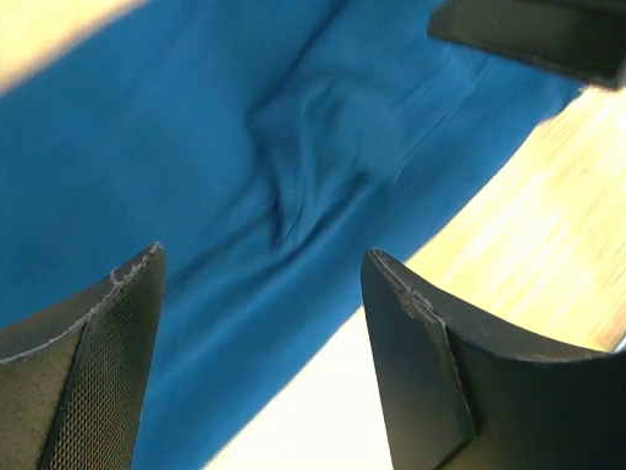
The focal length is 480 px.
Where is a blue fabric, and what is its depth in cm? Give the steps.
Location: (272, 123)
Opposite edges: (112, 25), (320, 344)
Size in the image = √((320 − 112)² + (344 − 25)²) = 381 px
True size ≈ 19.1 cm
Depth = focal length × true size ÷ size in the image = 480 × 19.1 ÷ 381 = 24.1 cm
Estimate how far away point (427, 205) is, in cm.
27.5
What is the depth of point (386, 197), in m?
0.270
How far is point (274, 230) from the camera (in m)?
0.249
